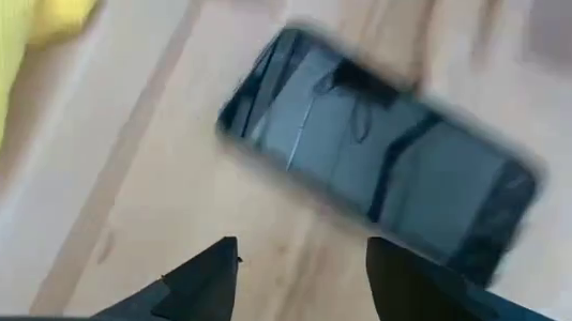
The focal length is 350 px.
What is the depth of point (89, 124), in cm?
18.0
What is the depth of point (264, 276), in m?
0.167
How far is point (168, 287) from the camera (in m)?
0.071
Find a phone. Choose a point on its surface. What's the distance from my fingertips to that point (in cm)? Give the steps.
Where the fingertips would meet: at (304, 257), depth ≈ 11.0 cm
Phone: at (405, 166), depth ≈ 16.8 cm
Forward = object depth - fingertip depth = 16.8 - 11.0 = 5.8 cm
Right of the fingertips ≈ 5.5 cm
Down from the fingertips ≈ -3.4 cm
Distance = √(forward² + right² + down²) = √(5.8² + 5.5² + (-3.4)²) = 8.7 cm
